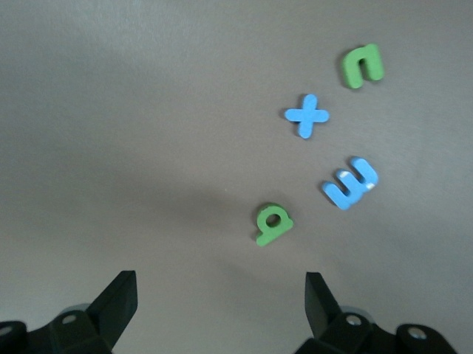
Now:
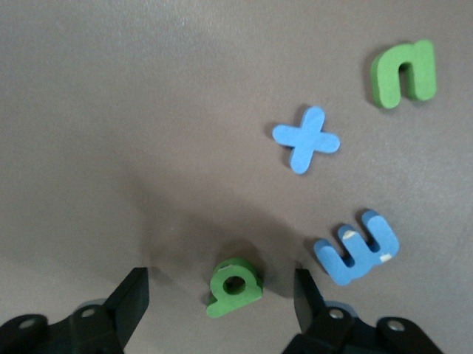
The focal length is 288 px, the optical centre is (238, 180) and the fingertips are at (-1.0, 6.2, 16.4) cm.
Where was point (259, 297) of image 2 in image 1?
[291, 226]
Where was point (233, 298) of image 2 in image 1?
[274, 229]
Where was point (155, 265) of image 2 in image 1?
[214, 217]
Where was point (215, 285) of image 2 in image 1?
[260, 223]
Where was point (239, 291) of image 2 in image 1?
[277, 224]
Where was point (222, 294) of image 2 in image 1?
[265, 228]
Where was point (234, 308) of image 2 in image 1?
[275, 237]
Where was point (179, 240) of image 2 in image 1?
[231, 197]
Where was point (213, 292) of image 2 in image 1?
[259, 227]
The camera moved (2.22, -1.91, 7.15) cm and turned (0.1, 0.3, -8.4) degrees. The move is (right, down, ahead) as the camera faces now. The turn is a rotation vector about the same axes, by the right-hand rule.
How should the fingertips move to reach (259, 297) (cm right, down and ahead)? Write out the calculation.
Same point in image 1: (291, 226)
Lens distortion: small
With the camera's turn undone = (291, 226) rotated by (-0.1, -0.3, 8.4) degrees = (282, 234)
Shift in y = 234 - 297 = -63 px
Pixels from centre = 234 - 180 = 54 px
Depth = (focal length * move down - pixels from centre * move ahead) / shift = (288 * (-1.91) - 54 * 7.15) / (-63) = (-550.08 - 386.1) / (-63) = -936.18 / (-63) = 14.9 cm
Right of the camera = (x - centre x) * depth / focal length = (259 - 238) * 14.9 / 288 = 1.1 cm
Down from the camera = (y - centre y) * depth / focal length = (297 - 180) * 14.9 / 288 = 6.1 cm
Offset = (right, down, depth) - fingertips = (1.1, 6.1, 14.9) - (-1.0, 6.2, 16.4) = (2.1, -0.1, -1.5) cm
Between the fingers? maybe
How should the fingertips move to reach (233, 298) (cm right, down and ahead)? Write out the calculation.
Same point in image 1: (274, 229)
Lens distortion: small
With the camera's turn undone = (274, 229) rotated by (-0.1, -0.3, 8.4) degrees = (265, 234)
Shift in y = 234 - 298 = -64 px
Pixels from centre = 234 - 180 = 54 px
Depth = (focal length * move down - pixels from centre * move ahead) / shift = (288 * (-1.91) - 54 * 7.15) / (-64) = (-550.08 - 386.1) / (-64) = -936.18 / (-64) = 14.6 cm
Right of the camera = (x - centre x) * depth / focal length = (233 - 238) * 14.6 / 288 = -0.3 cm
Down from the camera = (y - centre y) * depth / focal length = (298 - 180) * 14.6 / 288 = 6.0 cm
Offset = (right, down, depth) - fingertips = (-0.3, 6.0, 14.6) - (-1.0, 6.2, 16.4) = (0.7, -0.2, -1.8) cm
Between the fingers? yes
